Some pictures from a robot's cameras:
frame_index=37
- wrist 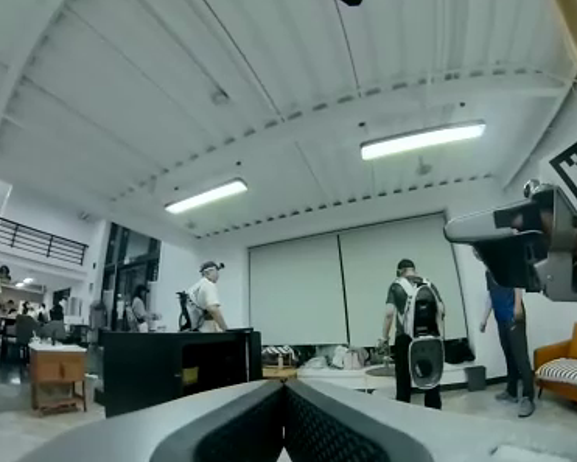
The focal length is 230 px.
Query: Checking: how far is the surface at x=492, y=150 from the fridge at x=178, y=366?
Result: ~387 cm
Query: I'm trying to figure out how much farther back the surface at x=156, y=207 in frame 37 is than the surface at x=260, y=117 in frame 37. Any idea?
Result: Estimated 131 cm.
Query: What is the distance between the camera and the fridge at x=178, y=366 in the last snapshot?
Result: It's roughly 52 cm from the lens.
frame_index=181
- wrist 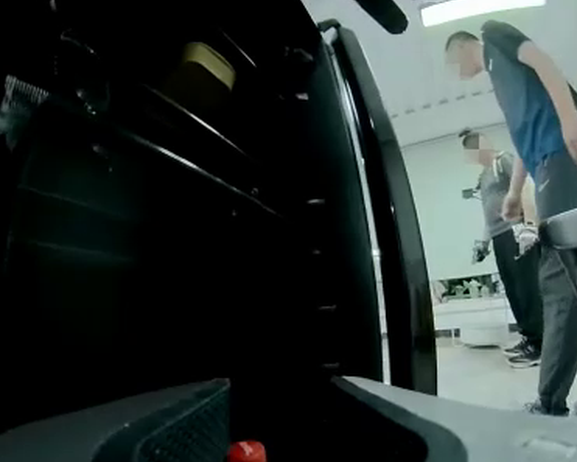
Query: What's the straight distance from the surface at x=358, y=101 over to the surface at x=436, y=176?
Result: It's about 325 cm.
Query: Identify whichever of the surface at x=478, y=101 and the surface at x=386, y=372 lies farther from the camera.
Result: The surface at x=478, y=101 is farther.
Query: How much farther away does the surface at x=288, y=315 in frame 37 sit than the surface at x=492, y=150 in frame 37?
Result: Estimated 132 cm.
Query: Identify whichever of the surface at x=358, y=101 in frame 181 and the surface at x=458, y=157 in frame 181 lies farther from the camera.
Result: Farther: the surface at x=458, y=157 in frame 181
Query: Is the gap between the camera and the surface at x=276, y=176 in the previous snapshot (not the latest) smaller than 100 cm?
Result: no
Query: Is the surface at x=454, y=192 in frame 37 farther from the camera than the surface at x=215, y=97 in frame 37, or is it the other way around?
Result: The surface at x=454, y=192 in frame 37 is more distant.
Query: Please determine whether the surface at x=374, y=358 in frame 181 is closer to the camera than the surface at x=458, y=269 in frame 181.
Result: yes
